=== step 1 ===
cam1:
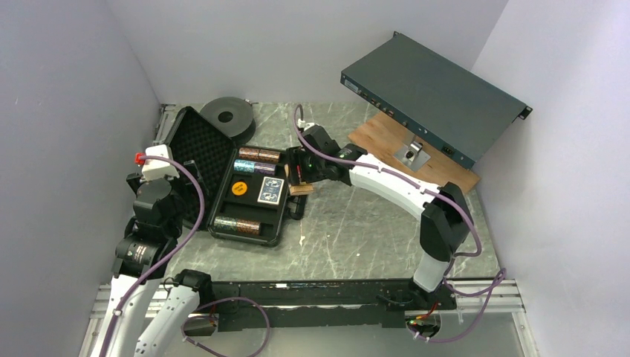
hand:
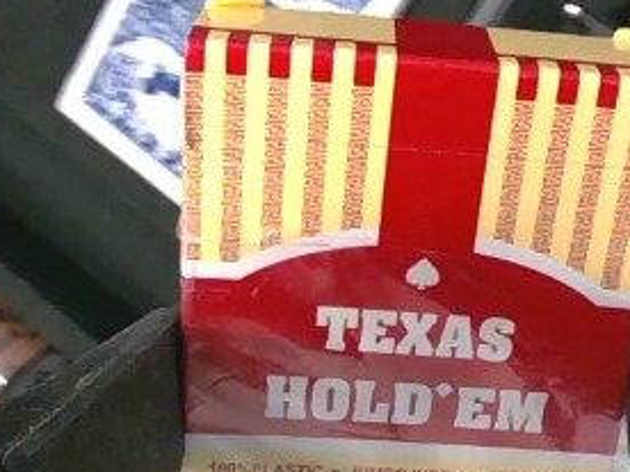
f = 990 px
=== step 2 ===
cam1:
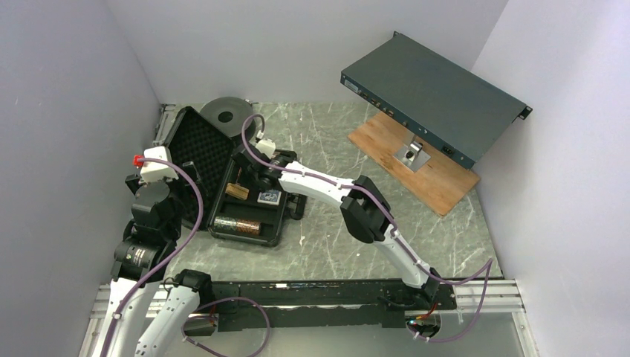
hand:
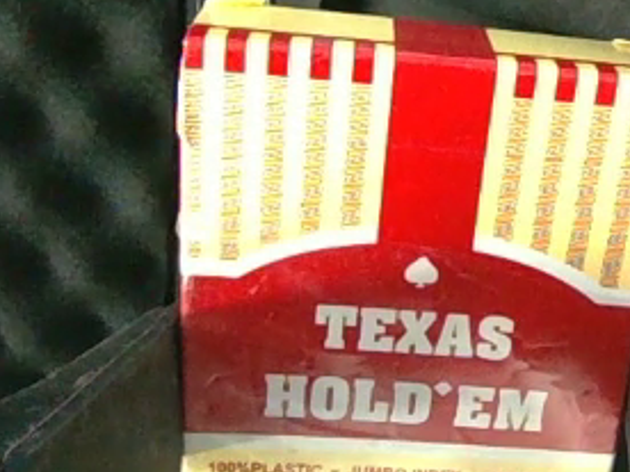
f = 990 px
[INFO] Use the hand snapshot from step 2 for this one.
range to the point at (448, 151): 12.5 cm
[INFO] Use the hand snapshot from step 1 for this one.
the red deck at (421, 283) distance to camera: 13.3 cm
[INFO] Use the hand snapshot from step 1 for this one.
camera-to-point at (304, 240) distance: 13.2 cm
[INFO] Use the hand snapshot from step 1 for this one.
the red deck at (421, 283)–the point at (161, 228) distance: 17.8 cm
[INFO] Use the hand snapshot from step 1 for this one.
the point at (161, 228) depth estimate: 30.1 cm
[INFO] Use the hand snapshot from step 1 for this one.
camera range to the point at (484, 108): 12.3 cm
